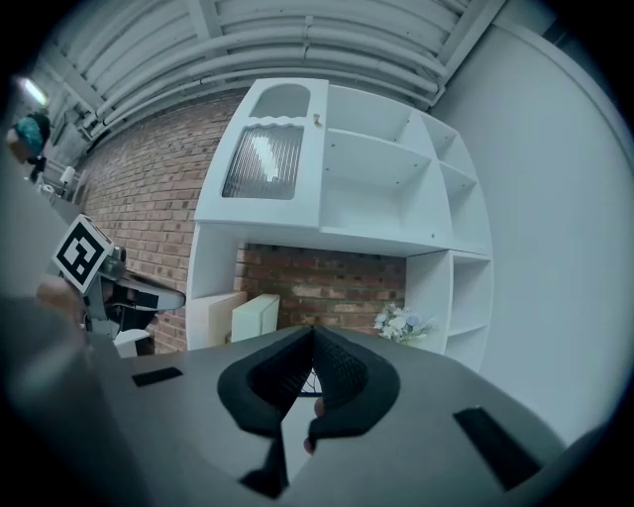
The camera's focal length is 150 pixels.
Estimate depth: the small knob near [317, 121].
About 349 millimetres.
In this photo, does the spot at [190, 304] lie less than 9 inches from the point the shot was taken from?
Nope.
